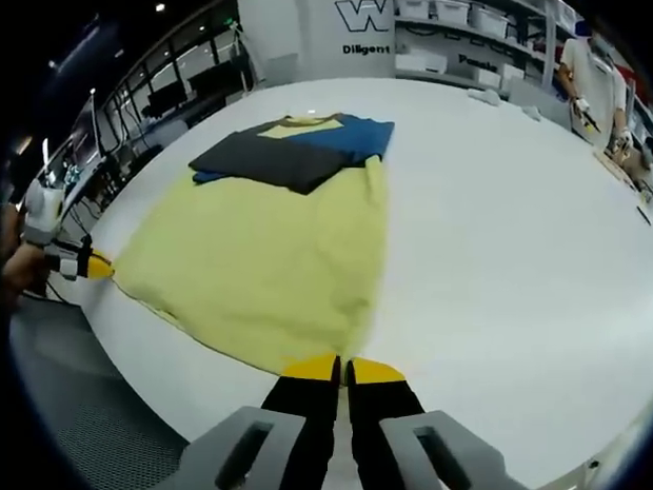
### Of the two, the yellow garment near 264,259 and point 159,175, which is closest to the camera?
the yellow garment near 264,259

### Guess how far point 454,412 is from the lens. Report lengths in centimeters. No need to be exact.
9 centimeters

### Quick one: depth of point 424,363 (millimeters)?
112 millimeters

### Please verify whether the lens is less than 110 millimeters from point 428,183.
no

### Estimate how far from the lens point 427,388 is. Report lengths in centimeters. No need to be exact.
10 centimeters

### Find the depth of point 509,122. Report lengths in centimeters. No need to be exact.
38 centimeters

